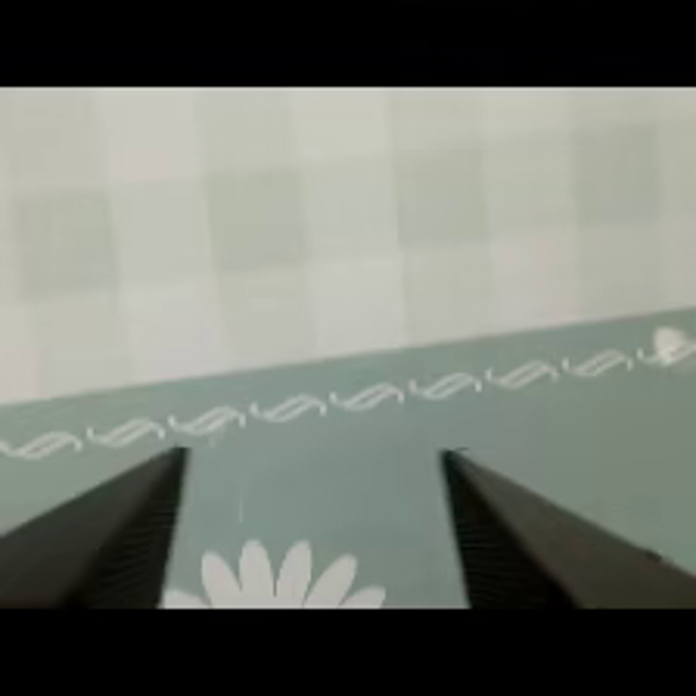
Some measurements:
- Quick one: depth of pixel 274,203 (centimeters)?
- 30.8 cm.
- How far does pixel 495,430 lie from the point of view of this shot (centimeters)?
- 32.9 cm.
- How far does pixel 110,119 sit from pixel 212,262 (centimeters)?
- 6.9 cm.
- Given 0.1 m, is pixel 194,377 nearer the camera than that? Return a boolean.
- False
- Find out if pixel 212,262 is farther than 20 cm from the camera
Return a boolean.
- True
